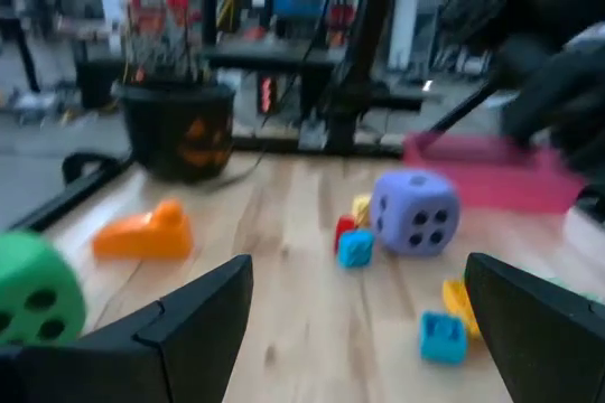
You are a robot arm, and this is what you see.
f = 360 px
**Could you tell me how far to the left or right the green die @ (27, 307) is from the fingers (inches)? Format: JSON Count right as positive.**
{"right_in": -8}

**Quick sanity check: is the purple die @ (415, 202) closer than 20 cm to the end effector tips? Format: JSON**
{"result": false}

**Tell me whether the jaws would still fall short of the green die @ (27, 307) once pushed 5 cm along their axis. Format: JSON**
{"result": true}

